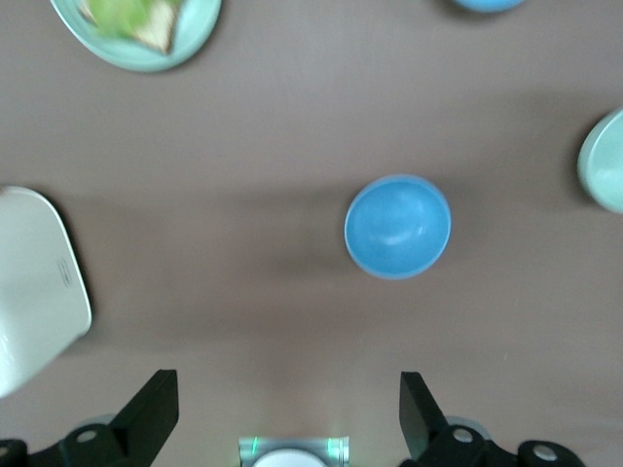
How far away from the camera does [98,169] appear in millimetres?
506

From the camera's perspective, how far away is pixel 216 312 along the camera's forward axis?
57.5 cm

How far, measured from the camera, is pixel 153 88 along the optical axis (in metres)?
0.472

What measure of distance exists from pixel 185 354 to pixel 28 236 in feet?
0.907

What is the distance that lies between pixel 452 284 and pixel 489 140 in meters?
0.209

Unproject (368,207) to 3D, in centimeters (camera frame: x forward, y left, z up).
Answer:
(51.0, -7.3, 4.1)

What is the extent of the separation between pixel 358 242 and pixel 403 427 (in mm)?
380

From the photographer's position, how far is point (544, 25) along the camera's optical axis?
1.461 ft

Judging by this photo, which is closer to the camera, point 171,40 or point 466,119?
point 171,40

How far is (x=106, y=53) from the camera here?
0.443m

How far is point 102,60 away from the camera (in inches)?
18.20

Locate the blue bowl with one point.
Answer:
(398,227)

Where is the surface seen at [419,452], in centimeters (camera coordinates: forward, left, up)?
(11.6, -3.2, -6.7)

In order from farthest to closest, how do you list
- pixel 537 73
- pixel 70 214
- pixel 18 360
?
1. pixel 70 214
2. pixel 537 73
3. pixel 18 360

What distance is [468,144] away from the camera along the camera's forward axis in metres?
0.491

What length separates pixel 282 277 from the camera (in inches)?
21.85

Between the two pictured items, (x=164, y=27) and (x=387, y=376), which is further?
(x=387, y=376)

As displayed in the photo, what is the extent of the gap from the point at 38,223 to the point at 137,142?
16.2 cm
